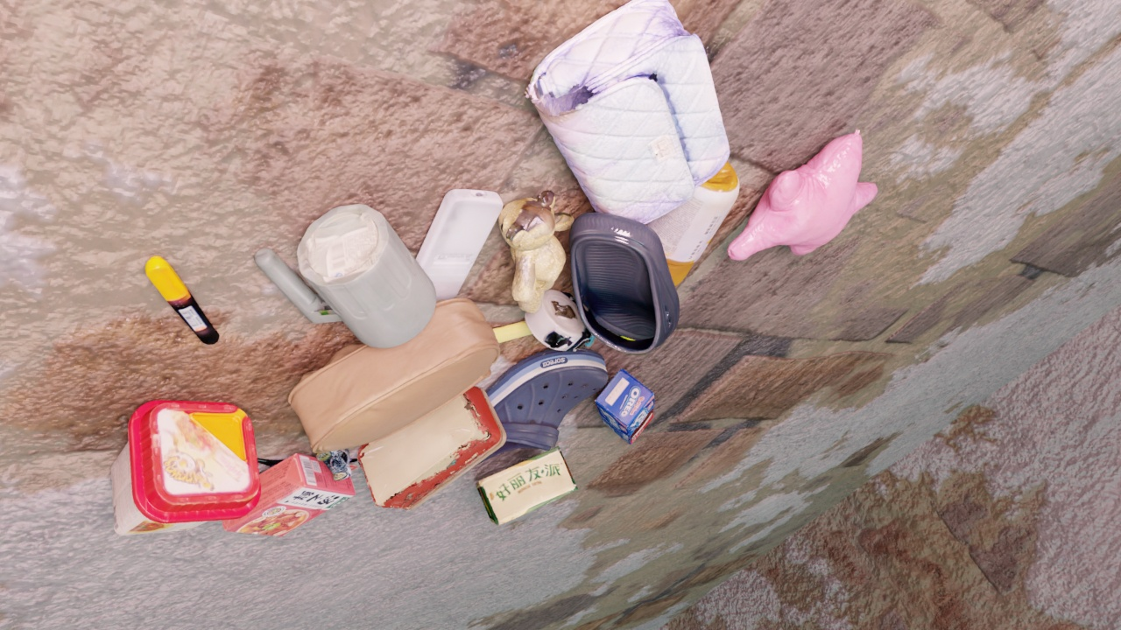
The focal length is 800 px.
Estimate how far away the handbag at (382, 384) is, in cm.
79.4
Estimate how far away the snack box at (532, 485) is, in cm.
111.5
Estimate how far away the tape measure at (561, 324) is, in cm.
87.3
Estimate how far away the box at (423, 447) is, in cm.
95.2
